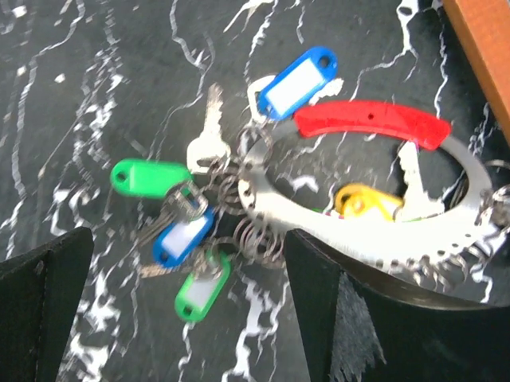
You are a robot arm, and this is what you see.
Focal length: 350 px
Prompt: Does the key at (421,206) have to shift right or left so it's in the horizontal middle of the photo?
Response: left

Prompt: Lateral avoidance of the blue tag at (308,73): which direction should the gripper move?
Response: left

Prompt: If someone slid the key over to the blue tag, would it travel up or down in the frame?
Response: up

